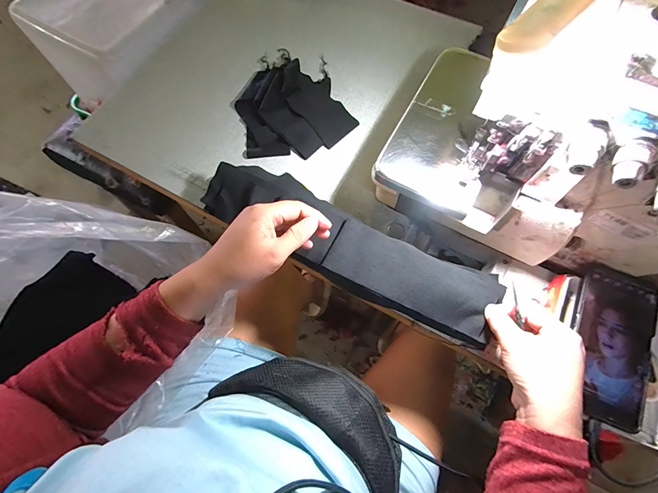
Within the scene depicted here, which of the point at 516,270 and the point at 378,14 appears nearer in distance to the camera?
the point at 516,270

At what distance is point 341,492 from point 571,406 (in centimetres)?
20.2

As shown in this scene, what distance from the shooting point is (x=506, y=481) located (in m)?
0.26

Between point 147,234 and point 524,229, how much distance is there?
18.54 inches

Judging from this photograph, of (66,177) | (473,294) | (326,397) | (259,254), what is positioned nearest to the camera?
(259,254)

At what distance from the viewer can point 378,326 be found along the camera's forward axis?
1.05 m

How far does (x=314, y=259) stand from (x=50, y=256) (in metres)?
0.54

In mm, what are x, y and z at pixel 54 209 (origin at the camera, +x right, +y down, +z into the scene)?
(-344, -46, 398)

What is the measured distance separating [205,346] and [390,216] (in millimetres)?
337

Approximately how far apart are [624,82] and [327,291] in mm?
915

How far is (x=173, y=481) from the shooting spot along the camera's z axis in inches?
7.98

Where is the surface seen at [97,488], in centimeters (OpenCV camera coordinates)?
(-13.2, 13.8, 18.1)

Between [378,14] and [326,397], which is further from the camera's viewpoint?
[378,14]

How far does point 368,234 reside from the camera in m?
0.38

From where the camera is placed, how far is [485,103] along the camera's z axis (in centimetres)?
28.1

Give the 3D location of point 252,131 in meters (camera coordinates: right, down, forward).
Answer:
(-0.121, -0.181, 0.500)

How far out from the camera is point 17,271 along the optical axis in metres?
0.56

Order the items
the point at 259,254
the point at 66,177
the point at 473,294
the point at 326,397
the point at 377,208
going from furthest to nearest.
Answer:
the point at 66,177 → the point at 377,208 → the point at 326,397 → the point at 473,294 → the point at 259,254

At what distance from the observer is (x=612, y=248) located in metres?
0.34

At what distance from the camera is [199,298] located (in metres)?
0.29

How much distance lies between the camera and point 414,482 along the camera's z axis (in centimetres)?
41.0

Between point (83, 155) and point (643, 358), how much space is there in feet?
3.57
